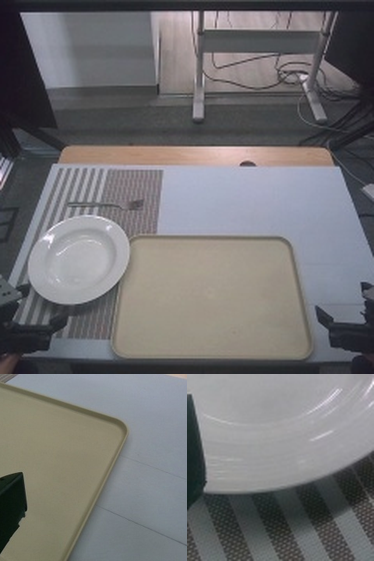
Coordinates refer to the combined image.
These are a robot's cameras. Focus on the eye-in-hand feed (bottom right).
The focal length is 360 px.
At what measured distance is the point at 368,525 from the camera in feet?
0.629

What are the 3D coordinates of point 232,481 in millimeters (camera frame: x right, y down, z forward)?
(-21, 6, 177)

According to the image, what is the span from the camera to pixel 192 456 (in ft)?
0.290

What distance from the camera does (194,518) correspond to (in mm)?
205

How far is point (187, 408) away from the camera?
0.281 ft

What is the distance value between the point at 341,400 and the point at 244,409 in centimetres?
5.8

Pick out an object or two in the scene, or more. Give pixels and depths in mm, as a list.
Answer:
- striped placemat [282, 558]: 191 mm

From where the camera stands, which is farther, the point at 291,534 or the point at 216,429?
the point at 216,429

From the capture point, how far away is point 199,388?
23.4cm

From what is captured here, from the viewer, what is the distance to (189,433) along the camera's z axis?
3.41 inches

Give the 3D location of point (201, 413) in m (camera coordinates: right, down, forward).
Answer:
(-0.045, -0.032, 0.227)

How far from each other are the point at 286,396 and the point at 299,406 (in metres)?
0.011

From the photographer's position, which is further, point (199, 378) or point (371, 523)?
point (199, 378)

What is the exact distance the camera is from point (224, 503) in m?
0.206

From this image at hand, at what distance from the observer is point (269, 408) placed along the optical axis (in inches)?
8.77

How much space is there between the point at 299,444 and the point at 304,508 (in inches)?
1.39

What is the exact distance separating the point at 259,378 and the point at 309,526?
0.327 feet

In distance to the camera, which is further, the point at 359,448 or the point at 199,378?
the point at 199,378
